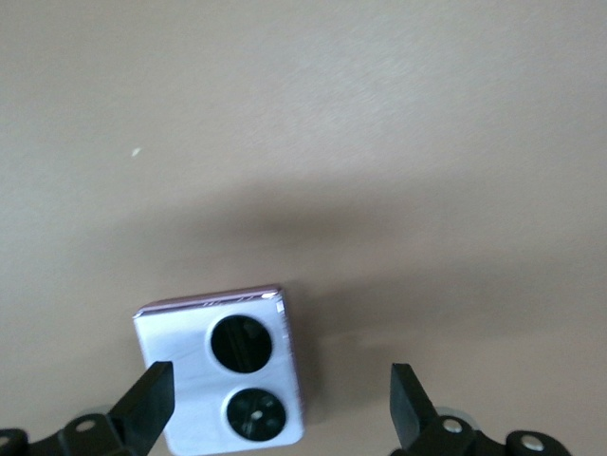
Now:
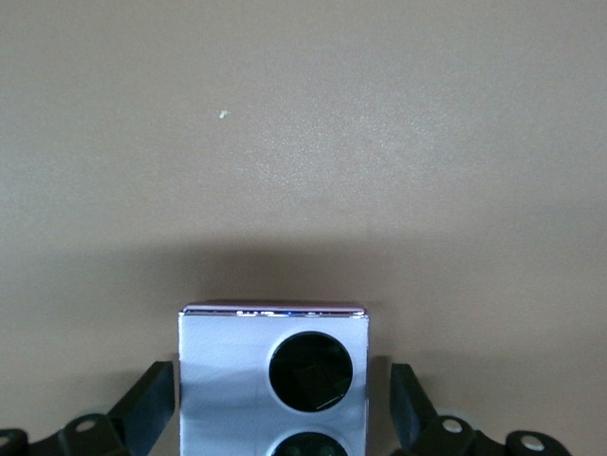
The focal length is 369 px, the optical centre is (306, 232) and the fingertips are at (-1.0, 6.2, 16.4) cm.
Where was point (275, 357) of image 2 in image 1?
[213, 337]
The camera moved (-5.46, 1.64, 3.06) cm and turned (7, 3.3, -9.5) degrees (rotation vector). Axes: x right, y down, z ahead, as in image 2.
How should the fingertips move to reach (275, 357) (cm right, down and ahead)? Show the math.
Match in image 1: (213, 337)
Lens distortion: small
Corrected for the turn = (213, 337) rotated by (-7, -3.3, 9.5) degrees = (165, 370)
Parallax in x = 165 - 275 = -110 px
Pixels from centre = 165 - 306 = -141 px
Depth = (focal length × move right - pixels from centre × move ahead) / parallax = (369 × (-5.46) - (-141) × 3.06) / (-110) = (-2014.74 - (-431.46)) / (-110) = -1583.28 / (-110) = 14.4 cm
Right of the camera = (x - centre x) × depth / focal length = (275 - 306) × 14.4 / 369 = -1.2 cm
Down from the camera = (y - centre y) × depth / focal length = (357 - 232) × 14.4 / 369 = 4.9 cm
From the fingertips = (right, down, depth) - fingertips = (-1.2, 4.9, 14.4) - (-1.0, 6.2, 16.4) = (-0.2, -1.3, -2.0) cm
Between the fingers? maybe
